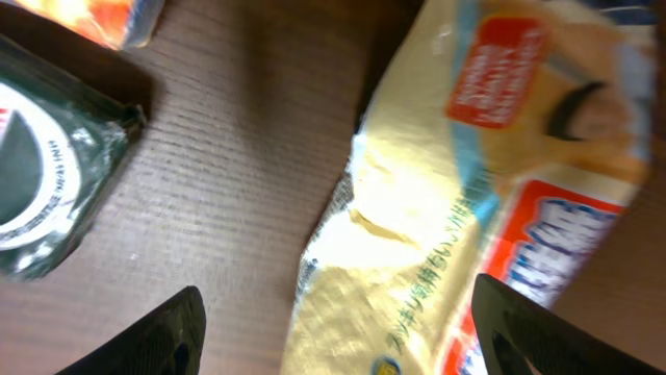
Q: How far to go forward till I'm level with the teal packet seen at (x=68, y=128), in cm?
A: 2.2 cm.
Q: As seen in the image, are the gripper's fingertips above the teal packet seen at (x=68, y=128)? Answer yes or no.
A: No.
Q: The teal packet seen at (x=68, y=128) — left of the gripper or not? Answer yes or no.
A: Yes.
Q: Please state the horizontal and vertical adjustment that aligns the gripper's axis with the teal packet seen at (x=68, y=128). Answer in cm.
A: Left 7.5 cm, up 4.6 cm.
